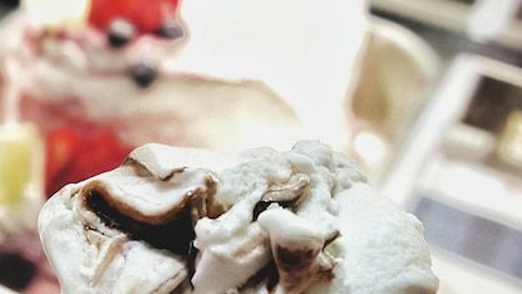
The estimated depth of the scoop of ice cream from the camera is 0.137 metres.
